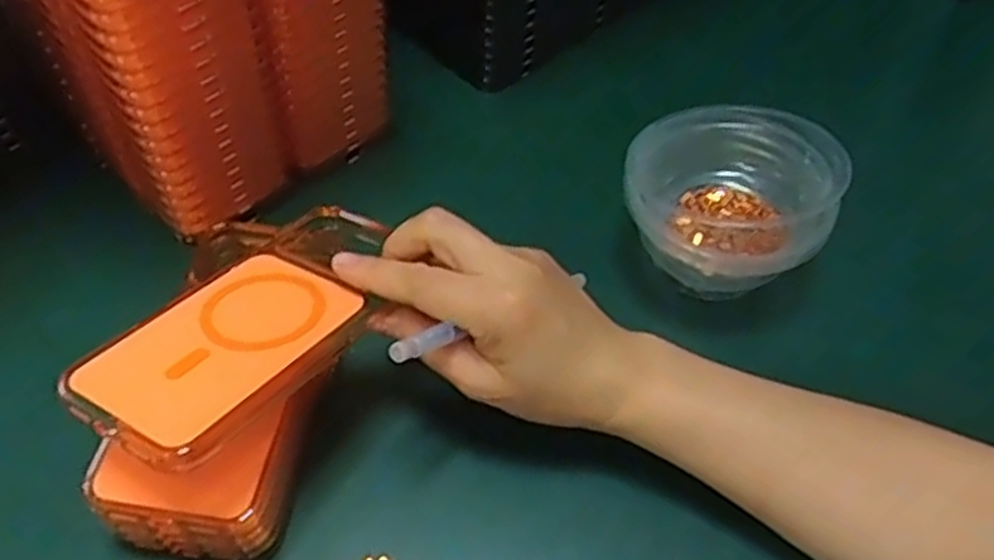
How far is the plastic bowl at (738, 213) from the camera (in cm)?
47.4
